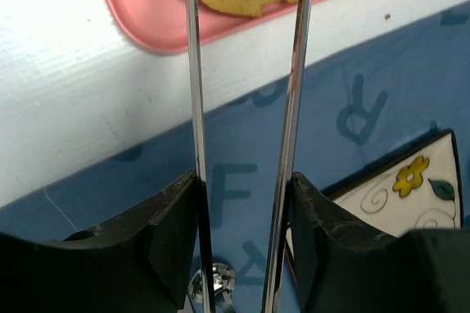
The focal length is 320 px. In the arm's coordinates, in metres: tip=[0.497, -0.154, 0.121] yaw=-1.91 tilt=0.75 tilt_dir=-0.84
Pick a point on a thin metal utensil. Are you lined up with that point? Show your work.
Thin metal utensil: pixel (281, 202)
Spot straight below the gripper: (194, 135)
Offset right in the picture ≈ 0.010 m
Offset up in the picture ≈ -0.008 m
Picture right, in the arm's axes = (cos(yaw), sin(yaw)) = (cos(-1.91), sin(-1.91)) = (-0.333, -0.943)
Picture up, in the arm's axes = (-sin(yaw), cos(yaw)) = (0.943, -0.333)
Move = offset right × picture right + offset up × picture up = 0.010 × (-0.333, -0.943) + (-0.008) × (0.943, -0.333) = (-0.011, -0.007) m
Target = tip + move = (0.497, -0.154) + (-0.011, -0.007) = (0.486, -0.161) m
Length of the move = √((-0.011)² + (-0.007)²) = 0.013 m
Lined up (within 0.02 m)? 0.013 < 0.02, so yes
